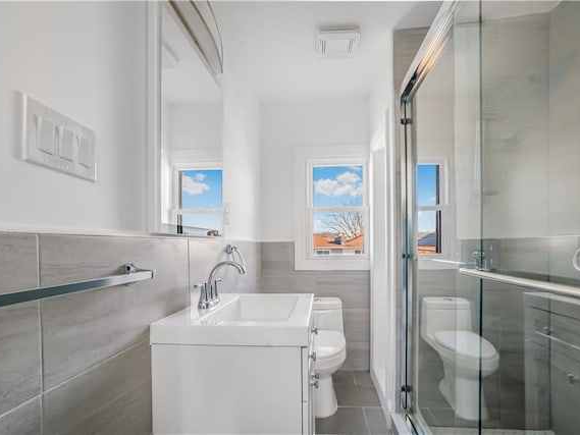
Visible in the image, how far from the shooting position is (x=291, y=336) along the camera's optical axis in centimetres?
114

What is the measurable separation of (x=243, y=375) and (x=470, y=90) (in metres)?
1.52

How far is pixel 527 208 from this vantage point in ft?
5.59

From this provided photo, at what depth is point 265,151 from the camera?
129 inches

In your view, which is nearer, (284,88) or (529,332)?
(529,332)

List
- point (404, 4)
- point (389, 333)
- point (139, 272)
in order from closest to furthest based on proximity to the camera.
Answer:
1. point (139, 272)
2. point (404, 4)
3. point (389, 333)

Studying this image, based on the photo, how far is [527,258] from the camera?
1651 millimetres

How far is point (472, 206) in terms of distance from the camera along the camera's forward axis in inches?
62.5

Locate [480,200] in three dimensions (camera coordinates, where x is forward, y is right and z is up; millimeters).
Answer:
(1576, 845, 77)

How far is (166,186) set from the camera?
4.09 ft

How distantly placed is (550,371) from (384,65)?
2.02 m

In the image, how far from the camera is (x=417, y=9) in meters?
1.97

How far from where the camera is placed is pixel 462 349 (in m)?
1.67

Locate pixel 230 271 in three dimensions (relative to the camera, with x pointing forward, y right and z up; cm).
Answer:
(217, -37, -34)

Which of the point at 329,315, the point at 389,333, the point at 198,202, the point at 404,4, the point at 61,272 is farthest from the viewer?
the point at 329,315

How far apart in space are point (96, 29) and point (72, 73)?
17cm

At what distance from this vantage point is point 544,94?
5.55 feet

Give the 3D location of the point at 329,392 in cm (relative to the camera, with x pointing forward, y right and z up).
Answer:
(236, 27, -118)

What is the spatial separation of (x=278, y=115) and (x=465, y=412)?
2.64 meters

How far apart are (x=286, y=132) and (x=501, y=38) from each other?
76.3 inches

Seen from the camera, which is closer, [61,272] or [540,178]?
[61,272]

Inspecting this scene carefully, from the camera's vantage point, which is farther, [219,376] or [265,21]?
[265,21]

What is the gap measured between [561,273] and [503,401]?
0.64 m
